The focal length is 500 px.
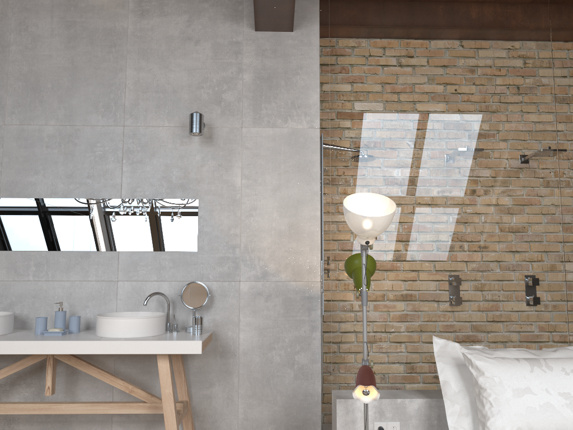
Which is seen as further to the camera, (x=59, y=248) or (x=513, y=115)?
(x=59, y=248)

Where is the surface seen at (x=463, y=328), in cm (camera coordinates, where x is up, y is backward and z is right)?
(-67, -293, 104)

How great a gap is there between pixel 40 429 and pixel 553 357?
327 centimetres

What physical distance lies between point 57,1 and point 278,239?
2.45m

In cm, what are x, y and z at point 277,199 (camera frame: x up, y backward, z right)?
(11, -362, -6)

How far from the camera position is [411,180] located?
9.90 ft

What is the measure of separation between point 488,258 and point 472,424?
1.00m

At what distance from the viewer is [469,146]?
3050 mm

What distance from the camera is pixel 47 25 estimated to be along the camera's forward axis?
3718 mm

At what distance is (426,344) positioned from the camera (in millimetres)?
2910

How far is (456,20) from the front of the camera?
3.14 m

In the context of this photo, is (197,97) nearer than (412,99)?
No

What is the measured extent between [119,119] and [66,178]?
575 mm

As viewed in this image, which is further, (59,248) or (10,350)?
(59,248)

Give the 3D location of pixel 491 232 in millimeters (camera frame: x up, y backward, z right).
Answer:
(-106, -2994, 1234)

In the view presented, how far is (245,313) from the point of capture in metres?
3.52

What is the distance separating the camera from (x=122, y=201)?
3.58 meters

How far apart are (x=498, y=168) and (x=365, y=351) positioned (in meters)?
1.42

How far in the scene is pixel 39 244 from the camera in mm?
3528

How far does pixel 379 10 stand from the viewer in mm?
3133

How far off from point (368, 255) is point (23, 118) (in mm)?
2704
